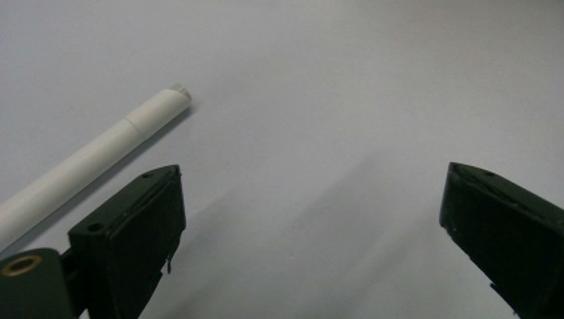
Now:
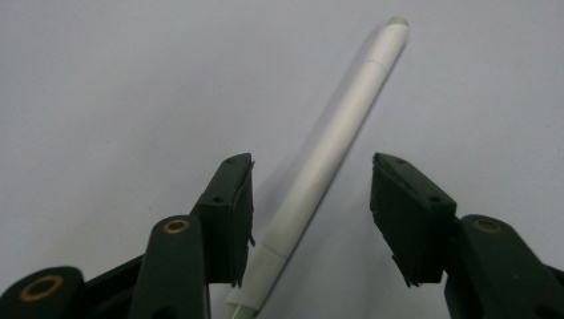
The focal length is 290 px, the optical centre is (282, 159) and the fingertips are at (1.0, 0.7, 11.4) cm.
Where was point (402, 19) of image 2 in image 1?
[183, 88]
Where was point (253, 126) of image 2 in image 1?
out of view
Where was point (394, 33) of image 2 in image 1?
[165, 98]
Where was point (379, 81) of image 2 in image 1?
[130, 142]
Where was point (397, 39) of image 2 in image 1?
[167, 104]
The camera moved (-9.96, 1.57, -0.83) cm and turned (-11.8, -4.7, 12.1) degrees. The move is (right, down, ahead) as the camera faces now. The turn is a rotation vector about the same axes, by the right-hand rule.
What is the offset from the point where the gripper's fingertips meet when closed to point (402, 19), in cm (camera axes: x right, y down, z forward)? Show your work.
In image 1: (183, 88)
Lens distortion: small
With the camera's turn undone = (183, 88) rotated by (11.8, 4.7, -12.1) degrees = (184, 45)
Shift in x = 184 - 402 = -218 px
Pixels from centre = 184 - 282 = -98 px
Depth = (focal length · move right - pixels from centre · move ahead) / shift = (290 · (-9.96) - (-98) · (-0.83)) / (-218) = (-2888.4 - 81.34) / (-218) = -2969.74 / (-218) = 13.6 cm
Right of the camera ≈ 5.7 cm
Down from the camera ≈ -6.7 cm
From the fingertips = (right, down, depth) - fingertips = (5.7, -6.7, 13.6) - (1.0, 0.7, 11.4) = (4.7, -7.4, 2.2) cm
Between the fingers? no
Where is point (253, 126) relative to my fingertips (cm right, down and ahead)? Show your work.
In image 1: out of view, so can't triangulate
Estimated depth ≈ 13.6 cm
Right of the camera = (x - centre x) · depth / focal length = (253 - 282) · 13.6 / 290 = -1.4 cm
Down from the camera = (y - centre y) · depth / focal length = (126 - 159) · 13.6 / 290 = -1.5 cm
From the fingertips = (right, down, depth) - fingertips = (-1.4, -1.5, 13.6) - (1.0, 0.7, 11.4) = (-2.4, -2.2, 2.2) cm
Between the fingers? no
